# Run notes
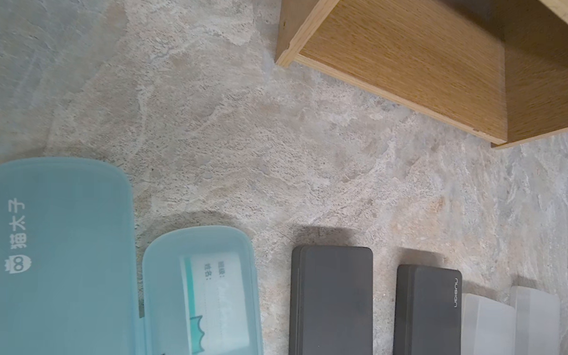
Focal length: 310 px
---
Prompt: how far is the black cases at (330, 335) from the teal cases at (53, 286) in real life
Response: Just about 7.1in.

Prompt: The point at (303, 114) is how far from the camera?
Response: About 11.3in from the camera.

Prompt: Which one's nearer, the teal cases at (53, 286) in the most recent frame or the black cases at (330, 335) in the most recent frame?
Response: The teal cases is in front.

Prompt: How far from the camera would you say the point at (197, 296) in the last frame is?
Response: It's roughly 8.5in from the lens.

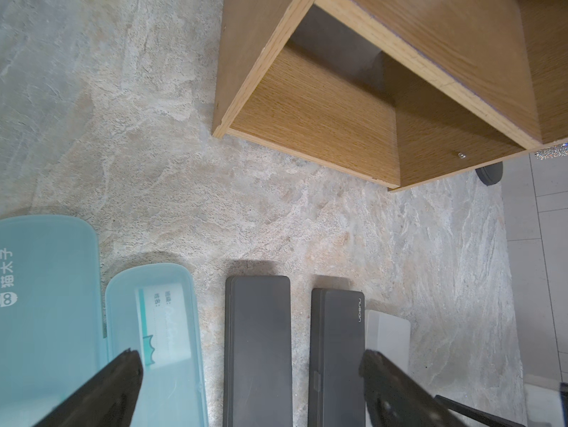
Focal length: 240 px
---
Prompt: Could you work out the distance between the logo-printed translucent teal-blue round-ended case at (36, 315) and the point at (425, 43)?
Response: Around 12.7in.

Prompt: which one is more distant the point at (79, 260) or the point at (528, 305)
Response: Looks like the point at (528, 305).

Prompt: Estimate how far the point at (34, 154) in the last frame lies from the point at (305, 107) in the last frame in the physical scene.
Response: I get 11.1in.

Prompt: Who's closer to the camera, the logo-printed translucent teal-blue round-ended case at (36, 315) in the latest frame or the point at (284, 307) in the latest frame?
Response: The logo-printed translucent teal-blue round-ended case at (36, 315) in the latest frame is closer to the camera.

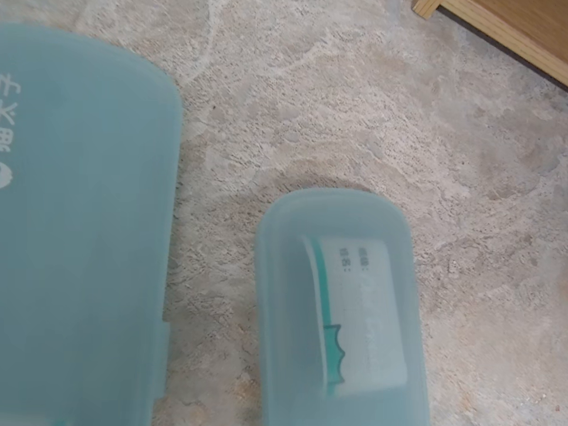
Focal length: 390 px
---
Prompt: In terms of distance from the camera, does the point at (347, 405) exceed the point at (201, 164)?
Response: no

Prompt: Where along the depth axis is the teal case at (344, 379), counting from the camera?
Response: Around 6.1in.

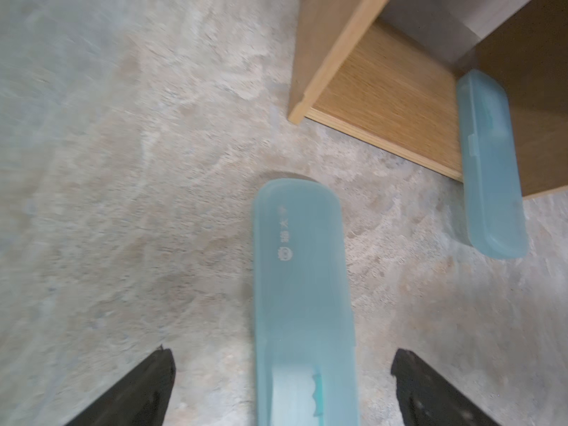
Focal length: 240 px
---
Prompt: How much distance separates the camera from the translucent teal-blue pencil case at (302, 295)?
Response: About 7.2in.

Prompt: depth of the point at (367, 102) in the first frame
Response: Roughly 12.4in.

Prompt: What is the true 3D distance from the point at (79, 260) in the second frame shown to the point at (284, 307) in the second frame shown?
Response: Around 7.5in.

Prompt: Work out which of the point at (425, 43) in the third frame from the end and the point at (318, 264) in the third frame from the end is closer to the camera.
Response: The point at (425, 43) in the third frame from the end, by the look of it.

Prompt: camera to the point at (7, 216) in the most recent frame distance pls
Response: It's about 5.2in away.

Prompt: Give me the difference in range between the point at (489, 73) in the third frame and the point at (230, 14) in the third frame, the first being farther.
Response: 1.6in farther.

